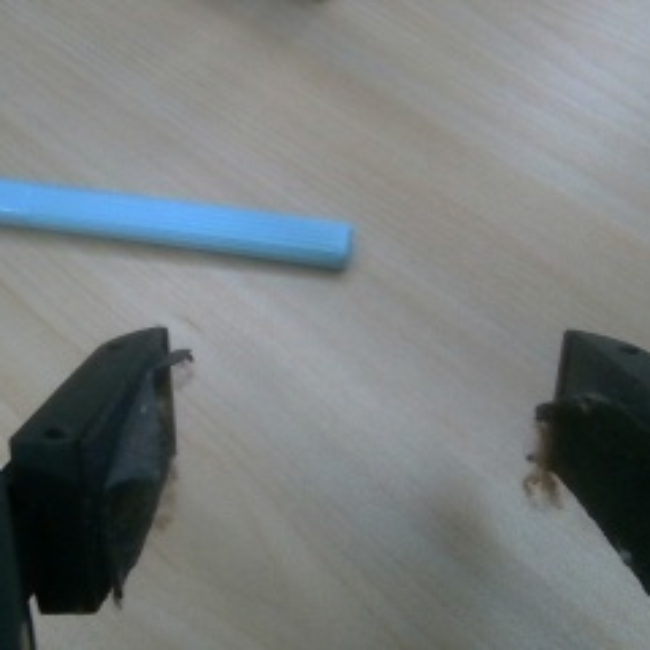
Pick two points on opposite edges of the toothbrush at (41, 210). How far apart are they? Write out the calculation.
Actual span ≈ 1.2 cm
Opposite edges: (39, 229), (44, 186)
Span in the image = √((44 - 39)² + (229 - 186)²) = 43 px
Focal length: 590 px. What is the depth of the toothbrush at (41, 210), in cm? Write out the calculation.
Distance from the camera = focal length · actual span / span in the image = 590 · 1.2 / 43 = 16.5 cm
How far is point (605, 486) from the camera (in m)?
0.08
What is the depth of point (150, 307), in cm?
15.0
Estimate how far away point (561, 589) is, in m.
0.12
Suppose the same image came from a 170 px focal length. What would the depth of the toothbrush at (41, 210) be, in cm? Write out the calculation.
Distance from the camera = focal length · actual span / span in the image = 170 · 1.2 / 43 = 4.7 cm
